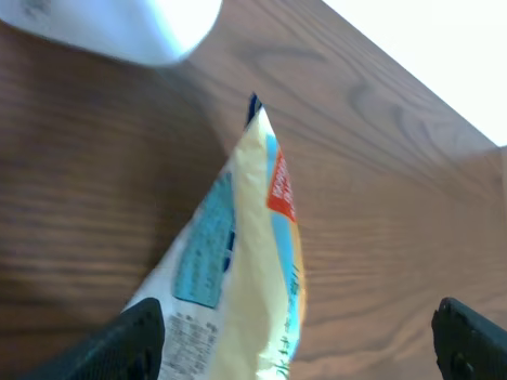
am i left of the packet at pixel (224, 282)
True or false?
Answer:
False.
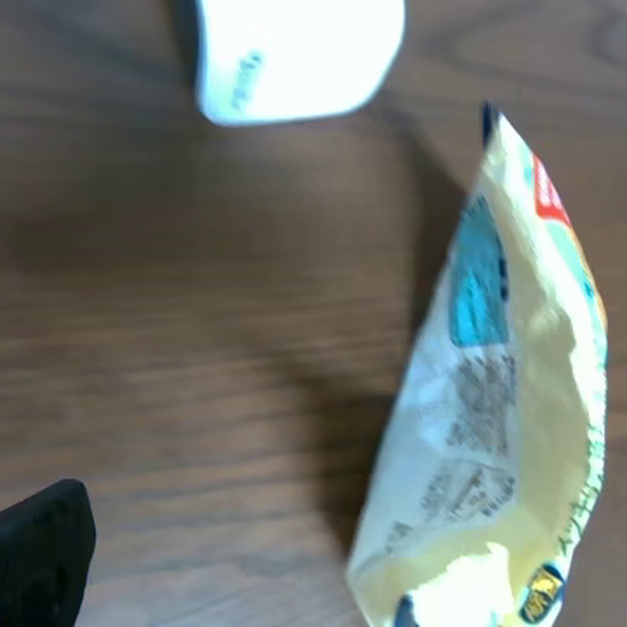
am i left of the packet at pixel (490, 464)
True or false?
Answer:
True.
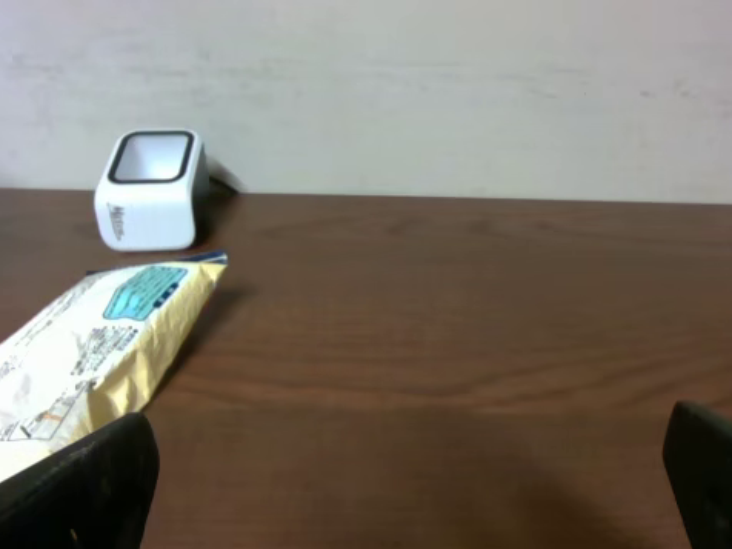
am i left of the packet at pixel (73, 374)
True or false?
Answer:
False.
